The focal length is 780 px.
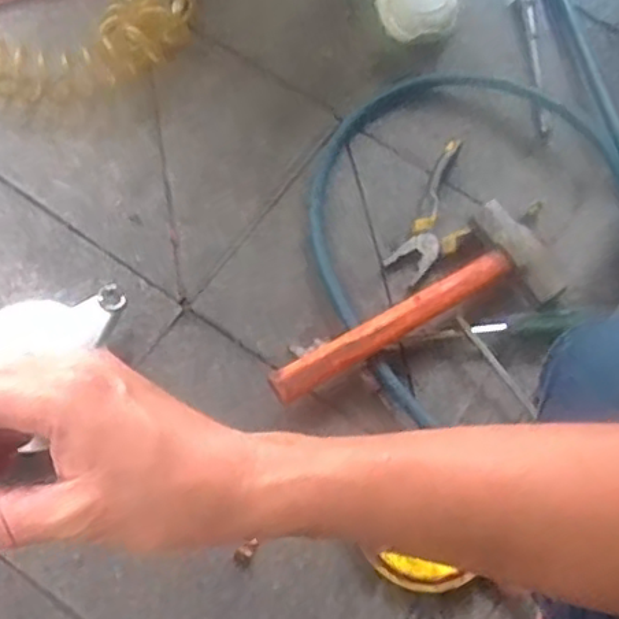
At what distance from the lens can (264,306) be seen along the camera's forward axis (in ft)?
2.636

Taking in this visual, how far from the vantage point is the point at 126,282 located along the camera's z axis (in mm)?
790

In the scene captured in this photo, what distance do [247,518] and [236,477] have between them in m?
0.017

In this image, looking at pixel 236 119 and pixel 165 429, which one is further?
pixel 236 119

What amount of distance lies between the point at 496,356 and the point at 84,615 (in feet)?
1.540

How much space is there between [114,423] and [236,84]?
2.292ft

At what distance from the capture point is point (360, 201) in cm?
87.4

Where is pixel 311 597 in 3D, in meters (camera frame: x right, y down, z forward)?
(0.001, 0.255, 0.690)

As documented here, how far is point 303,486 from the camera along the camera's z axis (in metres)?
0.311

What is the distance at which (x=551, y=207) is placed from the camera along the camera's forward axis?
0.884 m

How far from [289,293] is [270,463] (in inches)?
19.84

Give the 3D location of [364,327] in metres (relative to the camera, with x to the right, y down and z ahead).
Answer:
(0.052, 0.018, 0.755)

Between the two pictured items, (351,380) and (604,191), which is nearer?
(351,380)

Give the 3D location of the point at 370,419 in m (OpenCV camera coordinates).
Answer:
(0.058, 0.107, 0.766)

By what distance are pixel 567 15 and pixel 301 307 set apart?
495 mm

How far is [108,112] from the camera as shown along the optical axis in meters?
0.866

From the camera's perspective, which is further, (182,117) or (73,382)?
(182,117)

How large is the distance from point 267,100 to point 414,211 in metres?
0.217

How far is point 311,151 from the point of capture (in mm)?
873

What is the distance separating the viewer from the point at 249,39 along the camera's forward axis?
3.065ft

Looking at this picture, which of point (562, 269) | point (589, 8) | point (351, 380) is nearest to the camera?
point (351, 380)

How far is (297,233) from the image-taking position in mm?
833

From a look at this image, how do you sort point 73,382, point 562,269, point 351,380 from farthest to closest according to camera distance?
point 562,269
point 351,380
point 73,382
